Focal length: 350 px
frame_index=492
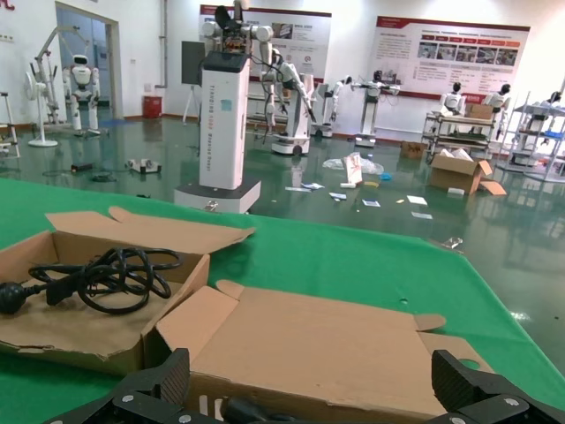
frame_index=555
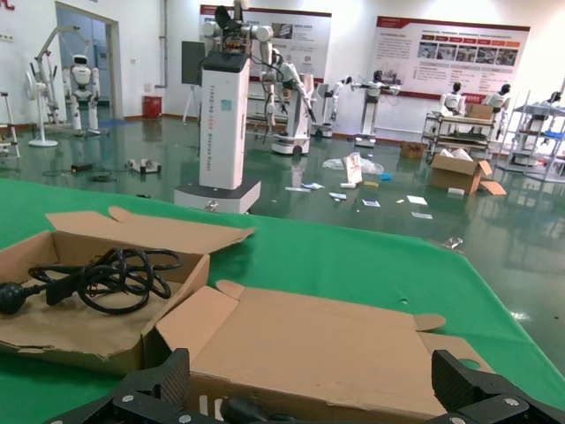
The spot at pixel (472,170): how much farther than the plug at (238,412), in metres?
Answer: 4.08 meters
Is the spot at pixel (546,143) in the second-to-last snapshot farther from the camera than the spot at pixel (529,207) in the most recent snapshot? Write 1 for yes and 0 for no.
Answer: 1
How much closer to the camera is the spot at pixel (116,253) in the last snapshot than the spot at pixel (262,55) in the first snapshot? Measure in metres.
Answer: 2.29 meters
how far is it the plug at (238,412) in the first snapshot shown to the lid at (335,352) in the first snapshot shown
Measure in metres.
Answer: 0.13 meters
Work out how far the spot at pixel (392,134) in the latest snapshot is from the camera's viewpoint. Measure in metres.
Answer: 6.65 meters
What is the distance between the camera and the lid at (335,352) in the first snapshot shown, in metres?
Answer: 0.35 meters
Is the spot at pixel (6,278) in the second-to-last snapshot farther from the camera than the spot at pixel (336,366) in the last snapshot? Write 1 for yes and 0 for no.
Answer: 1
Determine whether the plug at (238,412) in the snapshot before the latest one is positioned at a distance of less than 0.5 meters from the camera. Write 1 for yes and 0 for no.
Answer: 1
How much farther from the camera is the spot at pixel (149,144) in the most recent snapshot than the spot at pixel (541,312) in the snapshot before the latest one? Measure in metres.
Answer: 3.34 meters
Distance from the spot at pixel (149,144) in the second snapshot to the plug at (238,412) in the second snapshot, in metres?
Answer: 5.66 meters
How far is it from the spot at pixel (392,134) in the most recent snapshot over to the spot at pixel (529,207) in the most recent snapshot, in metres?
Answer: 3.03 meters
